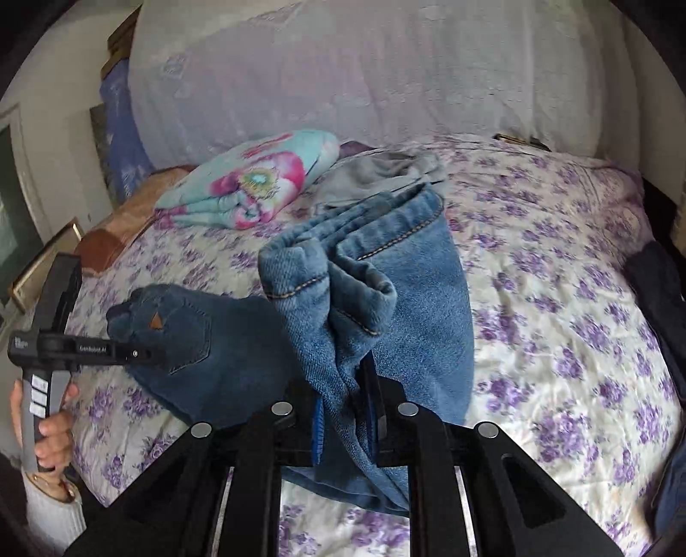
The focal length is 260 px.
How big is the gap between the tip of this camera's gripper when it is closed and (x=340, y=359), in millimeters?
33

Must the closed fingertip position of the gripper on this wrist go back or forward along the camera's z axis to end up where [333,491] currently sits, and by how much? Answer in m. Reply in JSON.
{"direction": "forward", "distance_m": 0.035}

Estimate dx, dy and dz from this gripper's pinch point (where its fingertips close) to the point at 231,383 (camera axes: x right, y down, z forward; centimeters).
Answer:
(-12.0, 5.9, 12.1)

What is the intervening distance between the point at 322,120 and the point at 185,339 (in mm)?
740

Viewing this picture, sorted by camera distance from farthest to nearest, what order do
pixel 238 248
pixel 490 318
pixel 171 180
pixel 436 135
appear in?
pixel 171 180 → pixel 436 135 → pixel 238 248 → pixel 490 318

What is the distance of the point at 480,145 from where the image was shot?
54.3 cm

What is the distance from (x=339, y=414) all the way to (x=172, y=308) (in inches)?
12.59

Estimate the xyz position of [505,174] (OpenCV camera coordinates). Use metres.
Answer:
(0.388, -0.285, 0.505)

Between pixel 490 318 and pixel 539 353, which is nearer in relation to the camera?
pixel 539 353

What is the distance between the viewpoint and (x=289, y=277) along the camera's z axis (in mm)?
92

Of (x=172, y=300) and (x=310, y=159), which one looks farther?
(x=310, y=159)

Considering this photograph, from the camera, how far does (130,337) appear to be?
273 mm

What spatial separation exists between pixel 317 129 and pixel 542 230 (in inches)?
27.42

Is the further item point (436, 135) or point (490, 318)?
point (436, 135)

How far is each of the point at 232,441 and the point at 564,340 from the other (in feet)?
1.168

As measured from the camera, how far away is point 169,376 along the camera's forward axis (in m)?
0.248

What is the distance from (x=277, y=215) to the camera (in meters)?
0.529

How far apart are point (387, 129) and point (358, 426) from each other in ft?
2.616

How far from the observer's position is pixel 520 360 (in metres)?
0.240

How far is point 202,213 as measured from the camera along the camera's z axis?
0.553 m

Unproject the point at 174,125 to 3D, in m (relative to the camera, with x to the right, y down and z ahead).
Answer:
(-0.685, -0.671, 0.739)

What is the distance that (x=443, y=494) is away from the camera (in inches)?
1.69

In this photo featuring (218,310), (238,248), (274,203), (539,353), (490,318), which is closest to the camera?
(539,353)

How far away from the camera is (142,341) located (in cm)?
27.2

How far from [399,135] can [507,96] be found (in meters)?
0.347

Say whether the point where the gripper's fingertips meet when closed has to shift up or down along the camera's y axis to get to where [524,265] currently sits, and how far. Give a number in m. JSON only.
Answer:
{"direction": "up", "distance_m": 0.081}

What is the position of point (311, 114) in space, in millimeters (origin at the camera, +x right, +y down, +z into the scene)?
(-104, -561, 690)
